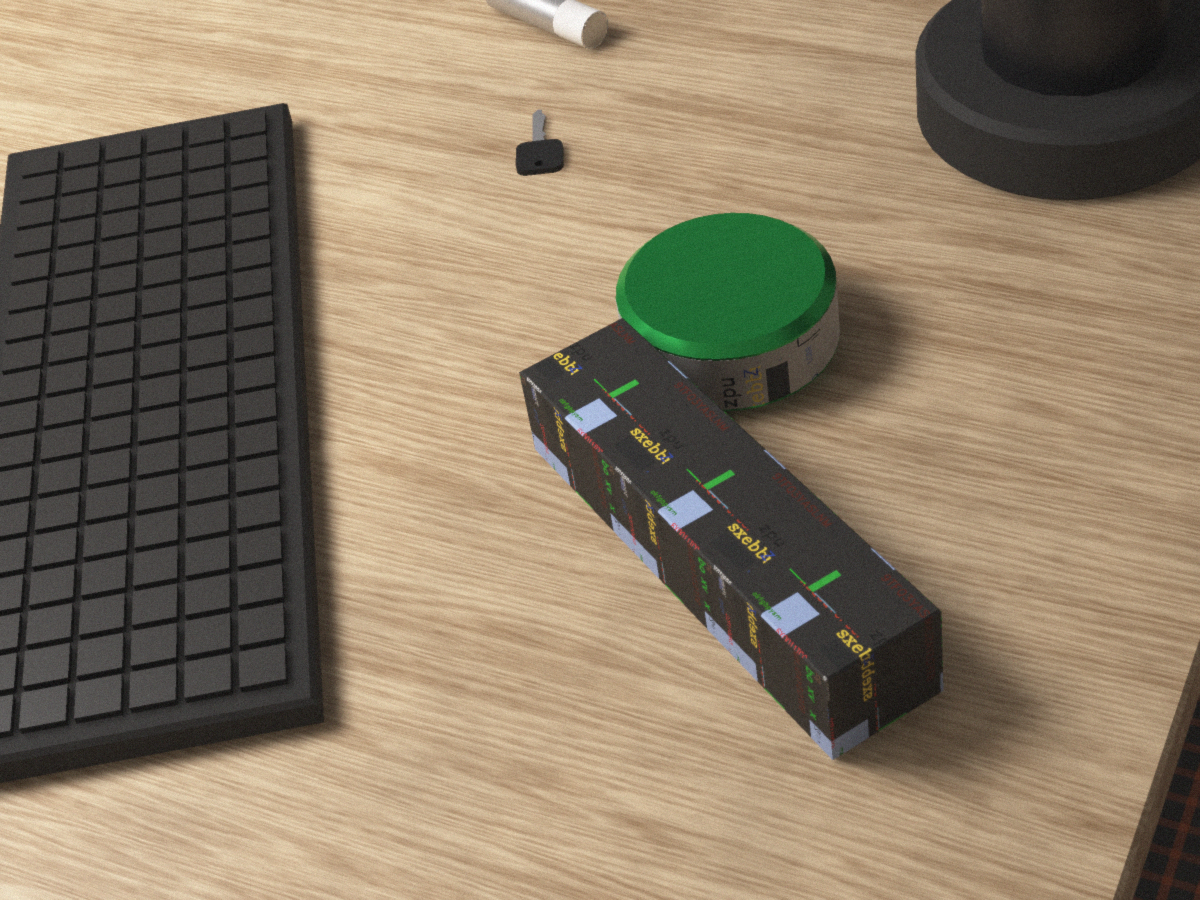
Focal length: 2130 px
(1) What depth would a depth sensor at the camera report for the box @ column 736, row 538 (mm)? A rough figure will do. Write numbers in words.
Solution: Seven hundred ten millimetres
(2) What's the z-distance of the can @ column 735, row 305 from the camera (mm)? A rough figure will do. Write numbers in words.
Solution: Eight hundred four millimetres
(3) Between pixel column 103, row 763 and the key @ column 539, row 151, what's closest to the camera?
Solution: Pixel column 103, row 763
(4) is the camera less than 500 millimetres away from the keyboard @ column 154, row 446
True or false?
Solution: False
(5) Distance of pixel column 162, row 462 from the lens (mm)? A rough figure will do. Write numbers in words.
Solution: Eight hundred nine millimetres
(6) depth from camera for pixel column 710, row 801
I need it in mm. A rough figure will do. Write numbers in words.
Solution: Six hundred eighty-seven millimetres
(7) Is pixel column 62, row 93 nearer to the camera than pixel column 709, row 342, or the other way round?
Solution: Pixel column 709, row 342
(8) Please report how much more distance separates the camera from pixel column 1147, row 4 than from pixel column 997, row 865. I need it in mm. A rough figure will do. Write numbers in words.
Solution: One hundred ninety-two millimetres
